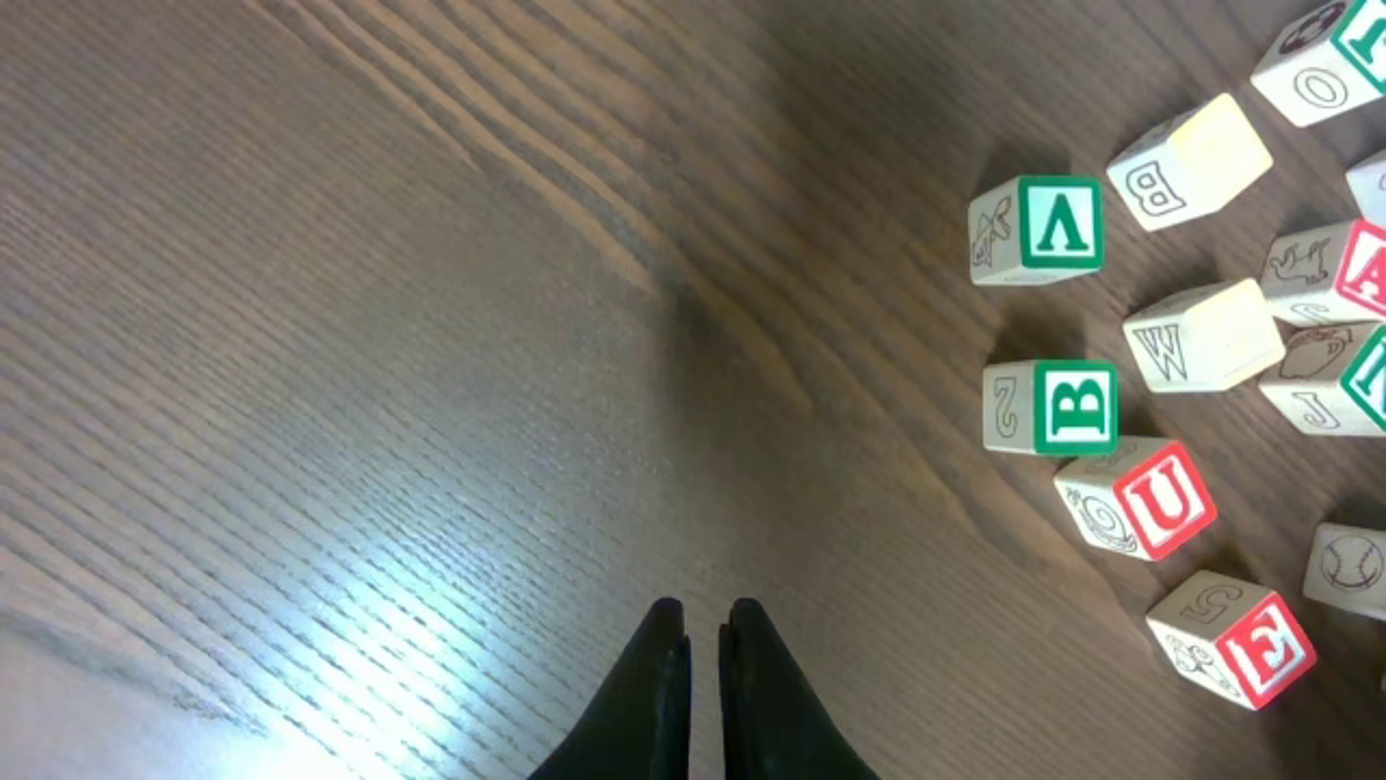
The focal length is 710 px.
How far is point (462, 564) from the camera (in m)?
0.23
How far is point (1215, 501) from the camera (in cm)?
26.5
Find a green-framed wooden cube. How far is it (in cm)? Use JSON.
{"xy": [1036, 226], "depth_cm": 22.4}
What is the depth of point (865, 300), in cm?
24.6
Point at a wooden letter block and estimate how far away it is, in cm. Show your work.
Location: (1224, 627)
Edge pixels: (1185, 675), (1279, 599)
Size in pixels = √((1279 − 1185)² + (675 − 599)²) = 121 px
Actual size ≈ 4.2 cm
Distance from the camera = focal length × actual size / size in pixels = 710 × 4.2 / 121 = 24.6 cm
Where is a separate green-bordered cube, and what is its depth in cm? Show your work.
Location: (1075, 382)
Edge pixels: (1076, 360), (1076, 456)
Size in pixels = 456 − 360 = 96 px
Actual size ≈ 3.1 cm
Distance from the camera = focal length × actual size / size in pixels = 710 × 3.1 / 96 = 22.9 cm
